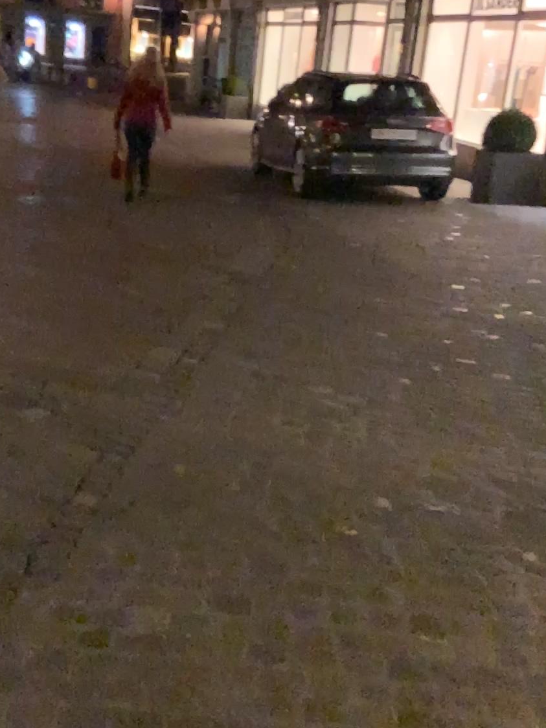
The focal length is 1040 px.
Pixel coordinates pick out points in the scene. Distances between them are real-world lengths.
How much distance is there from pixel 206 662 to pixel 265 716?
0.24 metres

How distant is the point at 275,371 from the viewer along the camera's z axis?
4764mm

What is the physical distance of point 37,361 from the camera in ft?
15.1

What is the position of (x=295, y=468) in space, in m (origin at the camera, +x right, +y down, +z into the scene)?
(0.07, 0.36, 3.62)

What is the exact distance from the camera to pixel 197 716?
7.31 feet

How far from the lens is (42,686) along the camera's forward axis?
2.29 metres

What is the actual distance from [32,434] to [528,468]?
1.80 m

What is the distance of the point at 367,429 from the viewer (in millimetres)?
4068

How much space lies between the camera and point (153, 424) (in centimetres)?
396

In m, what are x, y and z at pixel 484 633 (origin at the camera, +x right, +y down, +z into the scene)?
(0.53, 0.67, 2.63)

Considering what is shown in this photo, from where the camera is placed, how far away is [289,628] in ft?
8.51

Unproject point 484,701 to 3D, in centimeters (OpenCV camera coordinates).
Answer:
(47, 75, 235)

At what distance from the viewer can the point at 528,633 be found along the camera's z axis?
105 inches

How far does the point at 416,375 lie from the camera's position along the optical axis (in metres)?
4.83
